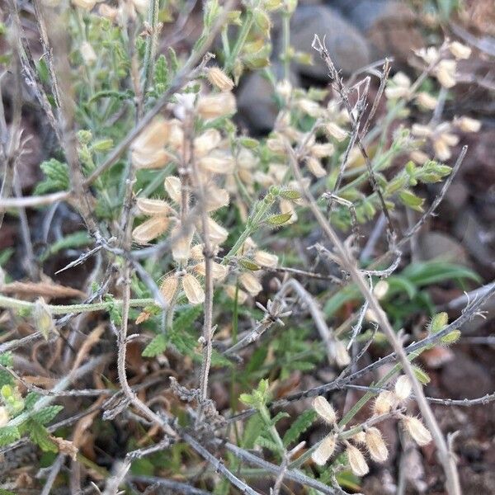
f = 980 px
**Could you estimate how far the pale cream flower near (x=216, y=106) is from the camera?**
17.9 cm.

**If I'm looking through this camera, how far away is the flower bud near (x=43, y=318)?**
19.7 cm.

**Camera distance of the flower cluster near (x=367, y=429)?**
21.7 cm.

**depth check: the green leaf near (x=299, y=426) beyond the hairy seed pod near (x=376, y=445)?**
Yep.

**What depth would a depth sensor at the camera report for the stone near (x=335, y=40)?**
41.3 cm.

